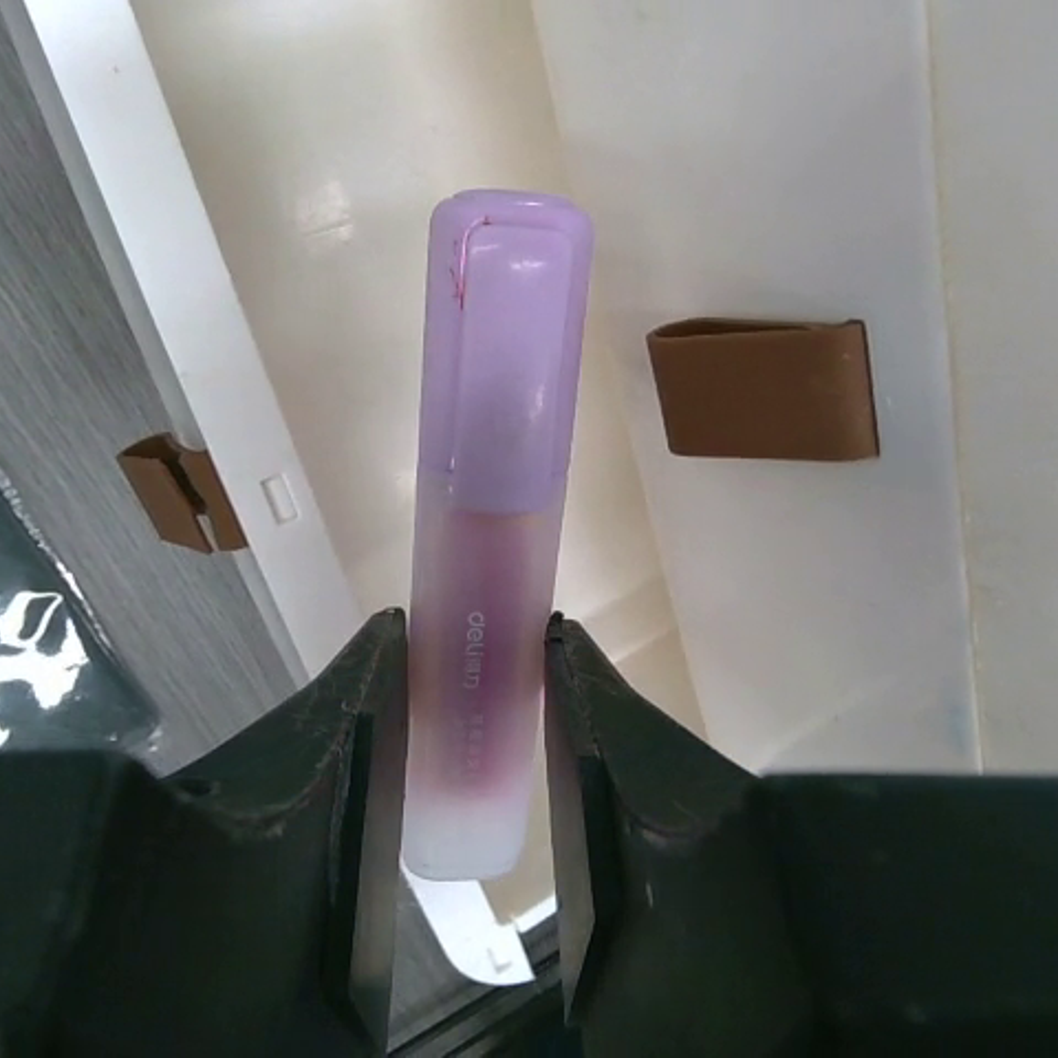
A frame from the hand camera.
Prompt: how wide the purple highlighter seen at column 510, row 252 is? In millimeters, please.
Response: 22

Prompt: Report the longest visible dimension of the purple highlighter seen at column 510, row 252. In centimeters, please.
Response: 11.2

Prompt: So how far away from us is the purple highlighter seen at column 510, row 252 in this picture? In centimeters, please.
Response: 11.6

